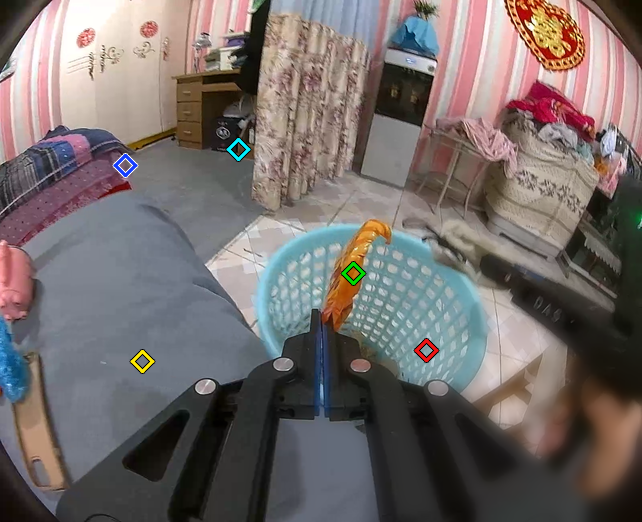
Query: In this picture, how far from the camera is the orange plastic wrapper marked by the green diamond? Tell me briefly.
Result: The depth is 10.9cm.
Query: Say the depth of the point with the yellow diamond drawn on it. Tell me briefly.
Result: 15.5cm from the camera.
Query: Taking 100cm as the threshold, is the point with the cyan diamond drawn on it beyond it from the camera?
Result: Yes
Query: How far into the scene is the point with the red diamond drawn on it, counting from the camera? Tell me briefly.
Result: Approximately 31.9cm.
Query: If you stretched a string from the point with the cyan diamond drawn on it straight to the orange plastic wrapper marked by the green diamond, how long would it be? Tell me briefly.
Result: My estimate is 205.9cm.
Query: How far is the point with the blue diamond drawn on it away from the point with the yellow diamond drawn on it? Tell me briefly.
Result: 120.3cm or so.
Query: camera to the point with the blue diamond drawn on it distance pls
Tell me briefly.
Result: 87.3cm from the camera.
